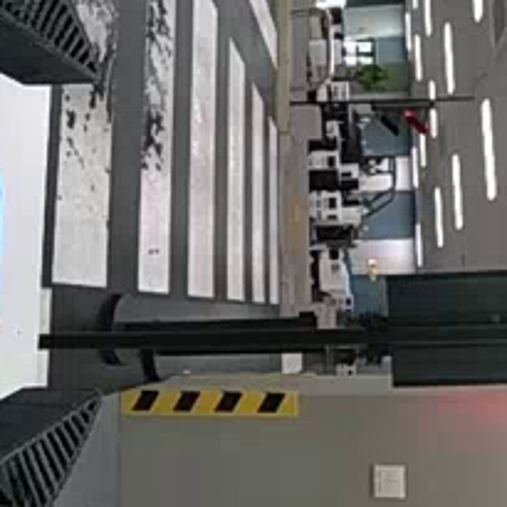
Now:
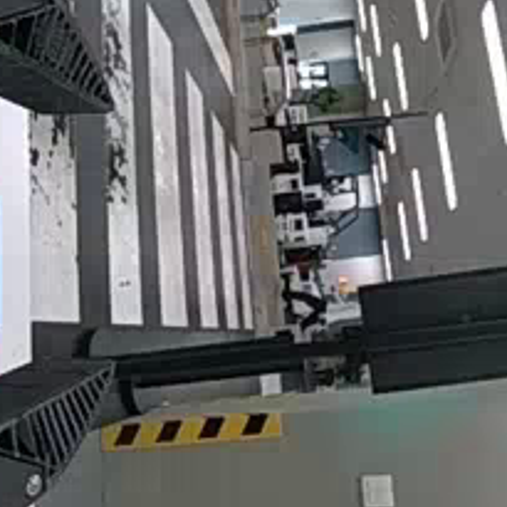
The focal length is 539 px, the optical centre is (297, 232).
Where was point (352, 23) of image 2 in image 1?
[403, 0]
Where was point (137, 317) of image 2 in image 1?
[163, 286]
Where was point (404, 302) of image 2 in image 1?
[433, 297]
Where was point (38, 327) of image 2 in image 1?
[61, 289]
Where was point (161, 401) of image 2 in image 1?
[182, 370]
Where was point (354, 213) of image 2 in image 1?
[390, 195]
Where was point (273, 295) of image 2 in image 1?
[301, 271]
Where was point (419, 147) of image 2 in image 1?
[461, 132]
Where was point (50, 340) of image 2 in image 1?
[74, 303]
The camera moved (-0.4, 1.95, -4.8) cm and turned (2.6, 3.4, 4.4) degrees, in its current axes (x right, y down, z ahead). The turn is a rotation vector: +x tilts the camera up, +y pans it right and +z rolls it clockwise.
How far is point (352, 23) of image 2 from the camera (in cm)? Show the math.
Match in image 1: (403, 0)
Lens distortion: small
Corrected for the turn = (403, 0) rotated by (-2.6, -3.4, -4.4) degrees = (352, 24)
Parallax in y = 24 - 23 = 1 px, too small to triangulate
Depth ≈ 890.4 cm
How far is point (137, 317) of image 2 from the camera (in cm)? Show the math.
Match in image 1: (163, 286)
Lens distortion: small
Corrected for the turn = (163, 286) rotated by (-2.6, -3.4, -4.4) degrees = (133, 324)
Parallax in y = 324 - 317 = 7 px, too small to triangulate
Depth ≈ 289.2 cm
